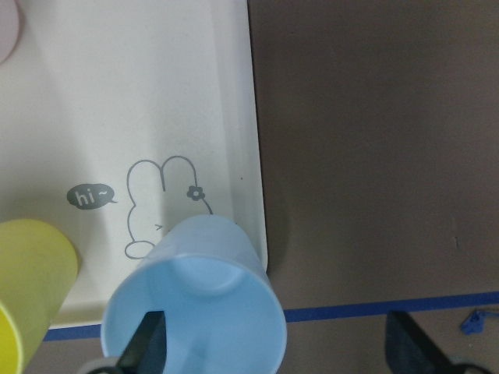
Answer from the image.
Prompt: Someone who gets it right says the cup is on which side of the gripper in the camera view, left or right?
(a) right
(b) left
Response: b

Prompt: Would the NumPy slice img[:, img.shape[1] // 2:] include the cup?
(a) yes
(b) no
Response: b

